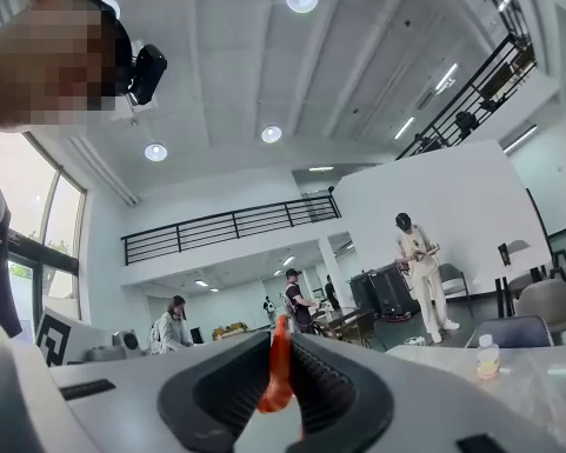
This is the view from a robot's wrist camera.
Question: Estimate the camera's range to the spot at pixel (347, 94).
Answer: approximately 13.7 ft

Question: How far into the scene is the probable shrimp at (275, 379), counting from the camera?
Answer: approximately 0.3 ft

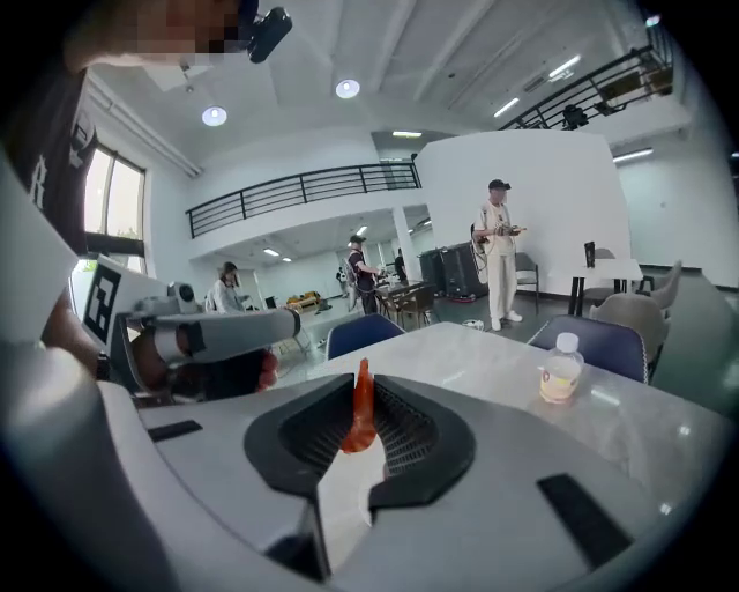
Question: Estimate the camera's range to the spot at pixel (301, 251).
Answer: approximately 17.5 ft

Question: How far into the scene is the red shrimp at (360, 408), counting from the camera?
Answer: approximately 0.3 ft

